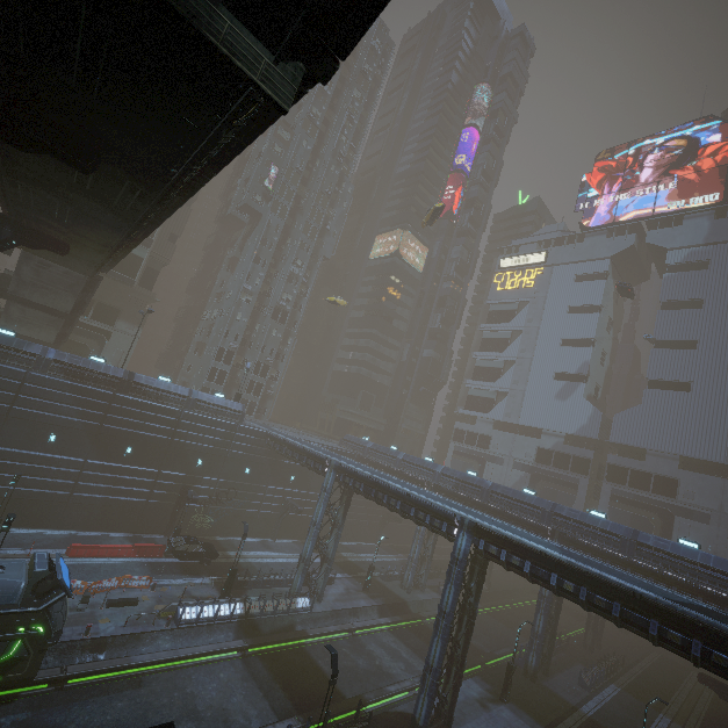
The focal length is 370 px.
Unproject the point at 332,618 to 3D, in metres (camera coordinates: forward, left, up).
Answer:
(31.38, 2.65, -21.53)

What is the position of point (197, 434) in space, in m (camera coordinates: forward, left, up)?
(37.60, 16.84, -7.20)

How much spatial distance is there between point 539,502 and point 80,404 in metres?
40.9

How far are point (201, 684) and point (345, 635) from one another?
41.0 feet

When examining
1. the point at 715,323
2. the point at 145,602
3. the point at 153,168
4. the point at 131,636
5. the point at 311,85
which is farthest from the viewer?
the point at 715,323

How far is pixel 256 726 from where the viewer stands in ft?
63.7

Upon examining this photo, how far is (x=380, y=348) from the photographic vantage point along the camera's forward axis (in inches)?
2959

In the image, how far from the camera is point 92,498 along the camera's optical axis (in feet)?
105

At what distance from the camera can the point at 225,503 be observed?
39.9 m

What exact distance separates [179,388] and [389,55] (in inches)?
2942

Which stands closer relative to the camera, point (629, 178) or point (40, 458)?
point (40, 458)

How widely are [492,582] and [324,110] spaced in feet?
256

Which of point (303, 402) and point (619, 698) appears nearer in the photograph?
point (619, 698)

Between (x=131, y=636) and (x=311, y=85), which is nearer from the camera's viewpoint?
(x=311, y=85)

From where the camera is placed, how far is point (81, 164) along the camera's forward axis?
955cm

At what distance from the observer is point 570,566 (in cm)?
1815

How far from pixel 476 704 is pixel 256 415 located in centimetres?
4395

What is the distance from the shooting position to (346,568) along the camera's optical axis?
1655 inches

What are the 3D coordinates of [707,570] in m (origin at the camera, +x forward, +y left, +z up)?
(24.95, -23.01, -13.85)

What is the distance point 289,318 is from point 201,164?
51.9m

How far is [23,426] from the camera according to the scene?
95.4 feet

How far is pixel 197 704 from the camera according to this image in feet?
64.5

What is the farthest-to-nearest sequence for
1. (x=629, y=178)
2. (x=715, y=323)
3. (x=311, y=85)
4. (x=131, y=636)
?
(x=629, y=178), (x=715, y=323), (x=131, y=636), (x=311, y=85)
